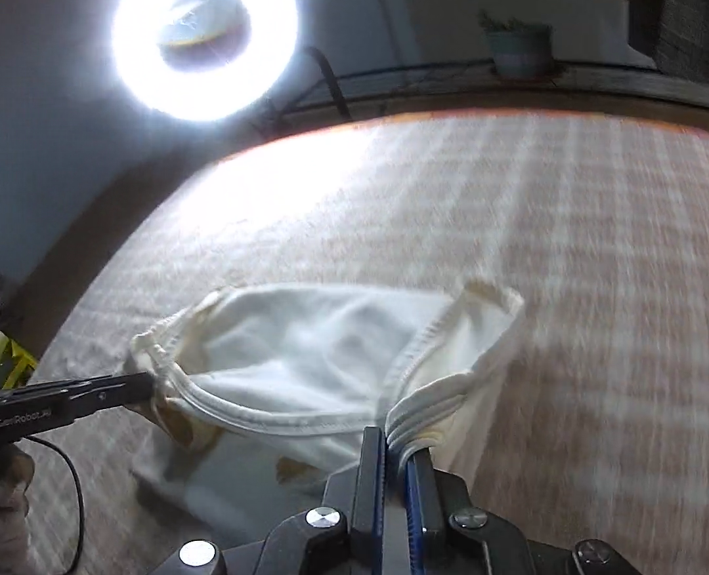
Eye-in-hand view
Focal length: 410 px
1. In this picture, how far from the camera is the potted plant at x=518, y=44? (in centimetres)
66.6 cm
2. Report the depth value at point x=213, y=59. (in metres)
0.515 m
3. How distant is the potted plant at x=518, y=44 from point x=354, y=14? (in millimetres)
853 mm
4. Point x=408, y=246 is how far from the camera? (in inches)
12.0 in
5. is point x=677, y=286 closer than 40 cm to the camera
Yes
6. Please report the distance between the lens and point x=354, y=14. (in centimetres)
125.6 cm
